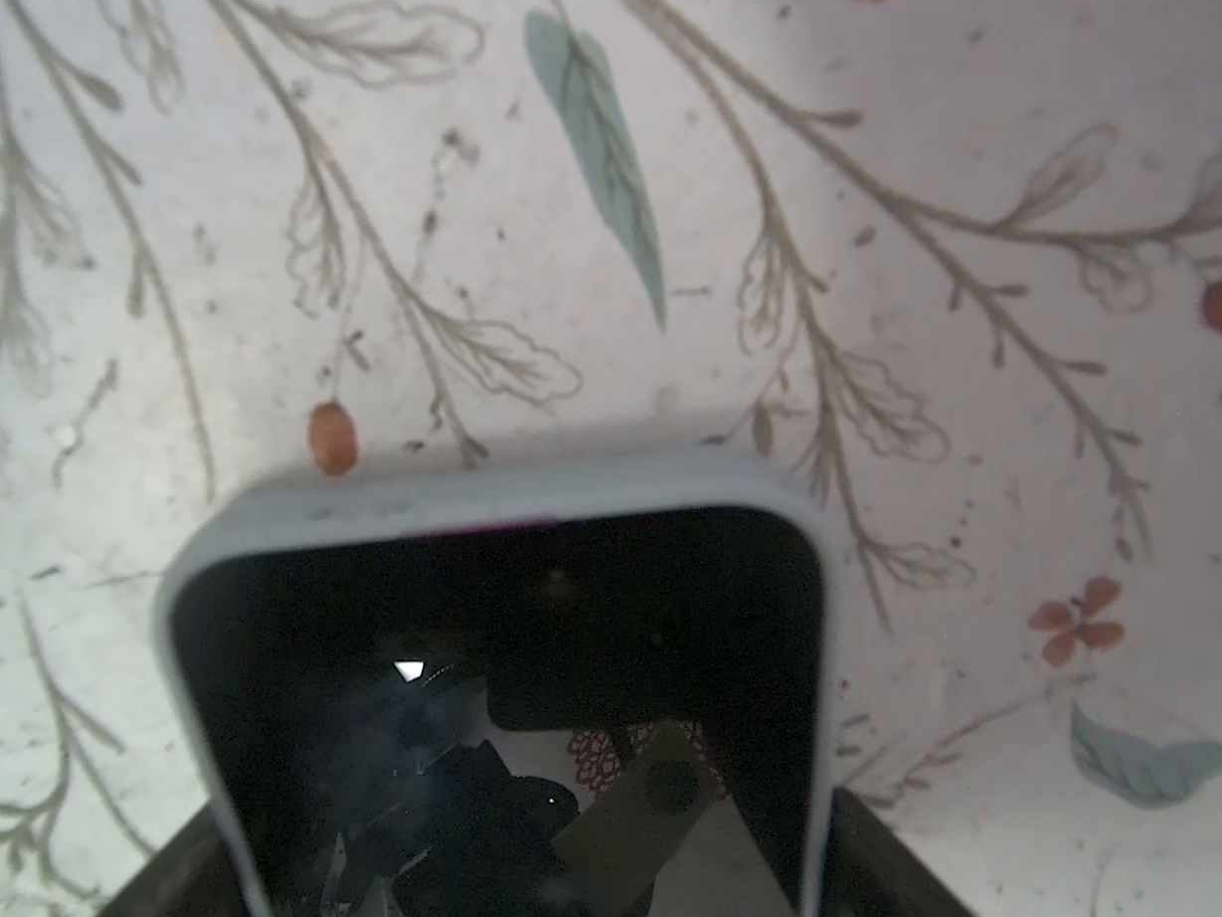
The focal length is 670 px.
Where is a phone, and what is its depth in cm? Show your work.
Location: (505, 691)
Endpoints: (194, 747), (830, 747)
Apparent size = 830 - 194 = 636 px
True size: about 7.1 cm
Depth = focal length * true size / apparent size = 670 * 7.1 / 636 = 7.5 cm
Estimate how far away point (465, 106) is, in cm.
6.2
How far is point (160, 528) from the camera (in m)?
0.076
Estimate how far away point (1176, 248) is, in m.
0.068
